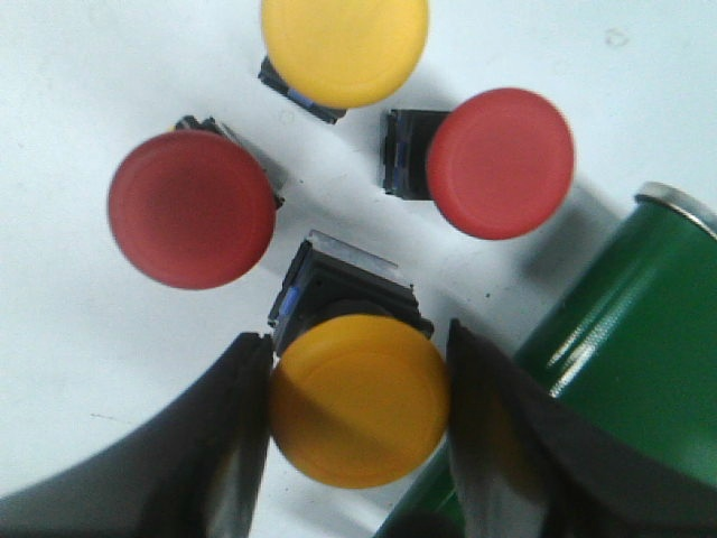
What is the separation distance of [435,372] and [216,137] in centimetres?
7.3

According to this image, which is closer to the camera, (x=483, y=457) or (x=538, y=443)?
(x=538, y=443)

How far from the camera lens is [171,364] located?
21.5 cm

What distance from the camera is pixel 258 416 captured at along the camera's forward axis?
10.9 centimetres

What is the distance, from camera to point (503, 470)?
0.298 ft

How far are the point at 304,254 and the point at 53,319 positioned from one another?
0.105 metres

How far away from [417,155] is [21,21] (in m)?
0.137

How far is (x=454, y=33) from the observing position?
0.204 metres

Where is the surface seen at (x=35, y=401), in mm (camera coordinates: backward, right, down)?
(-209, -123, 60)

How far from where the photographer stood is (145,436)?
78 mm

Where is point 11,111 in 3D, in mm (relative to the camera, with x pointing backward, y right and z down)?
(-187, -118, -45)

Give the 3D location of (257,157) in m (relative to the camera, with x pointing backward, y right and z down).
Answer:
(-0.203, -0.038, -0.032)

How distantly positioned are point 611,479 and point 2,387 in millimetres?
216

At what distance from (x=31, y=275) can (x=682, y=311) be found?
0.707 ft

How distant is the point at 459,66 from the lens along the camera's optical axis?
207 mm

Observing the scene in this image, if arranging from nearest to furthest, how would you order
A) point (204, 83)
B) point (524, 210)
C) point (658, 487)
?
point (658, 487)
point (524, 210)
point (204, 83)

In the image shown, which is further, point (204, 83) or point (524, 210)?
point (204, 83)

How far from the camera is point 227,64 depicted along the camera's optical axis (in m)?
0.194

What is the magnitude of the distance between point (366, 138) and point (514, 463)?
0.471ft

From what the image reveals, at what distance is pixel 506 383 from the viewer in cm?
9.7

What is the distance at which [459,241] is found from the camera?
0.728 feet

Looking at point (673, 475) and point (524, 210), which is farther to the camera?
point (524, 210)

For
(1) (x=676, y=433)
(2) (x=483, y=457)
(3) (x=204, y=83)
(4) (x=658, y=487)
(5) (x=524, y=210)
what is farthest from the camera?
(3) (x=204, y=83)
